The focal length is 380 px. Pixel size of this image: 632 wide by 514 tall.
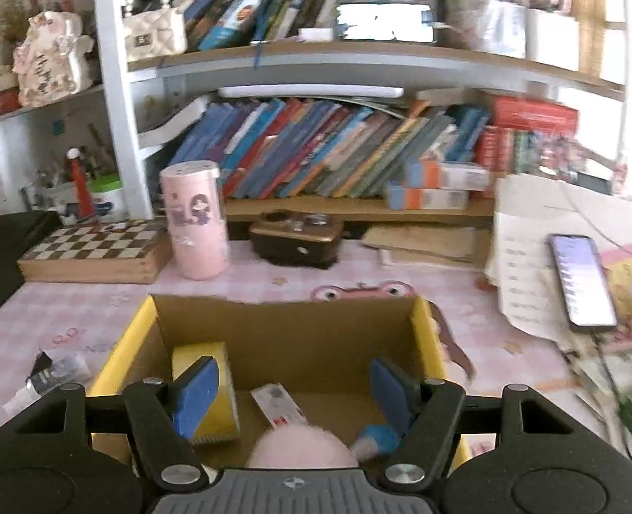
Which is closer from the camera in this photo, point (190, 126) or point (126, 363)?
point (126, 363)

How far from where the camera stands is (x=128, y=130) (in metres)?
0.57

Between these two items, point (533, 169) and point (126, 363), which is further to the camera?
point (533, 169)

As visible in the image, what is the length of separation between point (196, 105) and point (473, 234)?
1.754 feet

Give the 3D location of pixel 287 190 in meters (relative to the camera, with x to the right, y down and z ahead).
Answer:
(-0.053, -0.126, 0.720)

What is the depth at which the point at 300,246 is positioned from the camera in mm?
561

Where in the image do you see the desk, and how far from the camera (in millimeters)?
(51, 307), 489 millimeters

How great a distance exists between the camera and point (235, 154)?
0.68 m

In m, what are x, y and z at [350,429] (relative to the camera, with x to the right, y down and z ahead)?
(0.033, 0.158, 0.326)

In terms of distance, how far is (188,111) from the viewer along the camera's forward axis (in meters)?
0.61

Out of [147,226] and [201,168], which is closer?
[201,168]

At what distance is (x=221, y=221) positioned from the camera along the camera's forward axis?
53.8 centimetres

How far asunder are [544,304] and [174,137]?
68.5 cm

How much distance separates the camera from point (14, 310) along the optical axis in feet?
1.57

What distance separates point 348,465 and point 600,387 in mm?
300

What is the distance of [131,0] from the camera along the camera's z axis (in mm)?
491

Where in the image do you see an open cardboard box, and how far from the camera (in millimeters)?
[275,326], 321 millimeters

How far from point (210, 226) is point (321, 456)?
37.7 cm

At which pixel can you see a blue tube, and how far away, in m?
[375, 438], 0.266 m

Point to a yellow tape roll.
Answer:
[224,408]

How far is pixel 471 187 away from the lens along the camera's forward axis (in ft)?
2.13
